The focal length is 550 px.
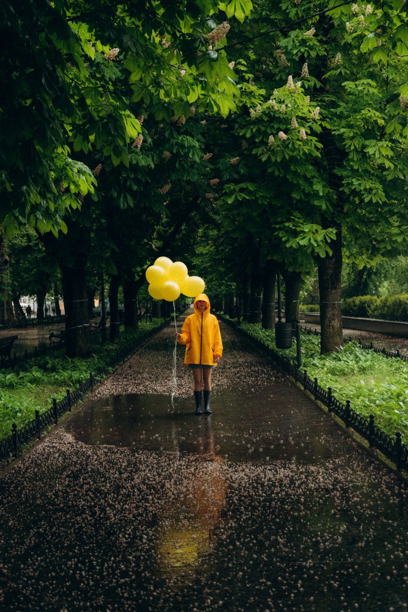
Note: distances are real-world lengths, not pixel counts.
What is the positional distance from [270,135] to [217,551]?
10010mm

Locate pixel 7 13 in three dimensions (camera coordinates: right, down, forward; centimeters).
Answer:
(-161, -239, 448)

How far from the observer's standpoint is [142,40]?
19.1 ft

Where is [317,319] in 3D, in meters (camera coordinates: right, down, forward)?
(8.99, 1.11, 43.41)

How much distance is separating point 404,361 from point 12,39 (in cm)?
1193

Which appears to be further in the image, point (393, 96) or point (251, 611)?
point (393, 96)

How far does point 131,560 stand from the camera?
4297 mm

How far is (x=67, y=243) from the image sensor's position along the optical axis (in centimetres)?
1480

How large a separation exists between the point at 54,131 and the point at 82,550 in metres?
3.78

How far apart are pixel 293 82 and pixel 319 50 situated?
969 mm

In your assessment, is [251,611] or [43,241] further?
[43,241]

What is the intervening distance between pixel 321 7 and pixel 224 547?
44.6ft

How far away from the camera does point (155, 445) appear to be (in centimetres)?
782

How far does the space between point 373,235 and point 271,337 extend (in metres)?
8.65

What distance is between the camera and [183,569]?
4121 millimetres

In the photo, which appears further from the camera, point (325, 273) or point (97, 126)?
point (325, 273)

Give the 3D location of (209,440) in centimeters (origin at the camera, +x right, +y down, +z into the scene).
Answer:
(8, 196, 795)

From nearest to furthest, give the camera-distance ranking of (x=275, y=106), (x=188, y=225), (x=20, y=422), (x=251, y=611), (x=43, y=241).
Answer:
1. (x=251, y=611)
2. (x=20, y=422)
3. (x=275, y=106)
4. (x=43, y=241)
5. (x=188, y=225)

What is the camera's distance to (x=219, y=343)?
392 inches

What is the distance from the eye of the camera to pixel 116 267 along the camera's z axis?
701 inches

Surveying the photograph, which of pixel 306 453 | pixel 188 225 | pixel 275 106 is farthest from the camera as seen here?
pixel 188 225

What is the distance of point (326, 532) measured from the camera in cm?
472

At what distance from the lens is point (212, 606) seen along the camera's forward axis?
3631 mm
